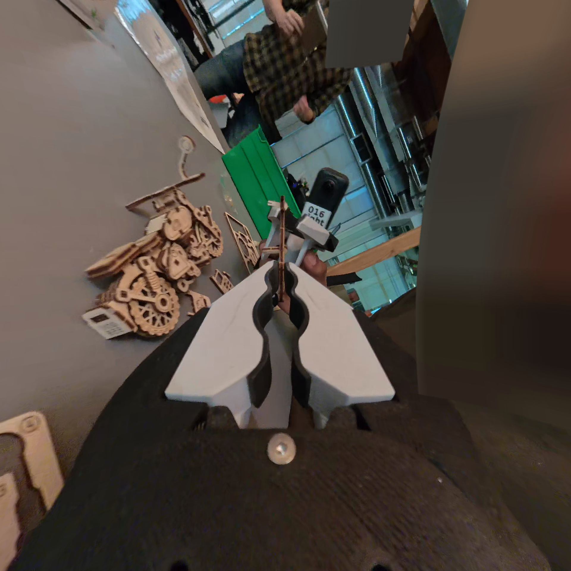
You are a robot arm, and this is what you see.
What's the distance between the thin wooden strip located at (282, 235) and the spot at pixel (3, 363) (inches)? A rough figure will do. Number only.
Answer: 5
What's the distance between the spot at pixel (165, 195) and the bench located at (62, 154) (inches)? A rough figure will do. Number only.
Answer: 2
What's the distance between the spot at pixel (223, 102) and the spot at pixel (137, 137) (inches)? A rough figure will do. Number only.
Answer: 153
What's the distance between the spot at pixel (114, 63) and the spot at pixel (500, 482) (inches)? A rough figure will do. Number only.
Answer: 20
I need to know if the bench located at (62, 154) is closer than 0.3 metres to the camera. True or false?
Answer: true
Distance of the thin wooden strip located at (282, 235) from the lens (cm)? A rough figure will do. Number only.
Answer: 16
